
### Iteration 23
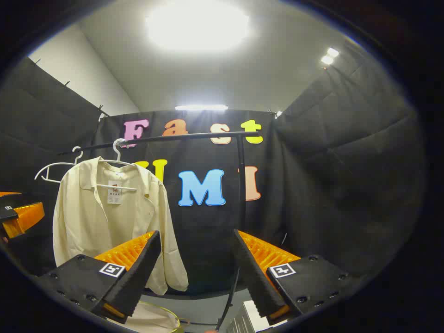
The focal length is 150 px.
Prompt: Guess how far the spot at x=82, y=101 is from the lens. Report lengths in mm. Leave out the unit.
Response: 784

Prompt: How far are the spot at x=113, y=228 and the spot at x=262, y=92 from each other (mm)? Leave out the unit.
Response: 2780

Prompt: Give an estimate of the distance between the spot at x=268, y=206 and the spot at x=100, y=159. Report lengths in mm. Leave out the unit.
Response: 1059

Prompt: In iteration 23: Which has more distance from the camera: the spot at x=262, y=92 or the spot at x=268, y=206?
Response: spot at x=262, y=92


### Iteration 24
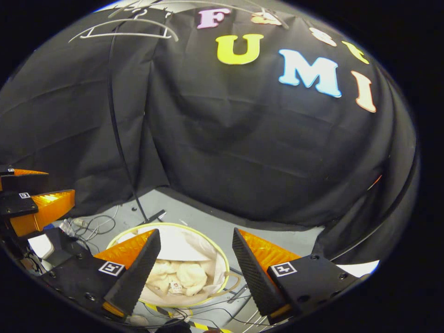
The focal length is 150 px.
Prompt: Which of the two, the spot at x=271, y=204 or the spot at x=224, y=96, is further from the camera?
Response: spot at x=271, y=204

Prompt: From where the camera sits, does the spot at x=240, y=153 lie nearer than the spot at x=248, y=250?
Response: no

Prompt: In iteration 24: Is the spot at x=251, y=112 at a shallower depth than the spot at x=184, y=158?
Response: yes

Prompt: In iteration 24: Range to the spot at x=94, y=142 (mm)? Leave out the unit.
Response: 640

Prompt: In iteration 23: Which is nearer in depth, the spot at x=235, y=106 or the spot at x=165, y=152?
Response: spot at x=165, y=152

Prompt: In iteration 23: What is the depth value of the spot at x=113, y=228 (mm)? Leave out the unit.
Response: 371

